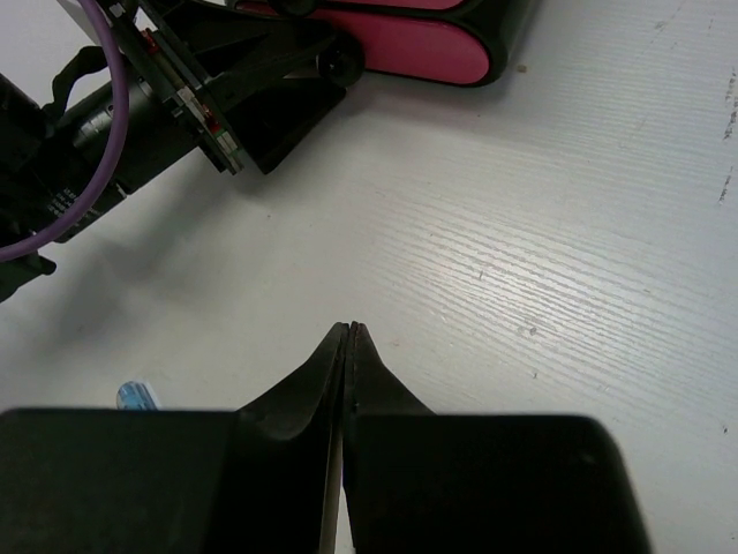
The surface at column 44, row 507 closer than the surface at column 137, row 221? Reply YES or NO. YES.
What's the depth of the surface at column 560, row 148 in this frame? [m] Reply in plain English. Approximately 0.251 m.
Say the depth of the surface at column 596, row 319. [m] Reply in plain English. About 0.226 m.
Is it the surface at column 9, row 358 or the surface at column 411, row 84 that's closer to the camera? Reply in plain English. The surface at column 411, row 84, it seems.
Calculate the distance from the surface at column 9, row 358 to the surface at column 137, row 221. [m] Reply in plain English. roughly 0.170 m
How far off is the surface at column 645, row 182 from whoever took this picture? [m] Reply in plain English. Around 0.231 m.
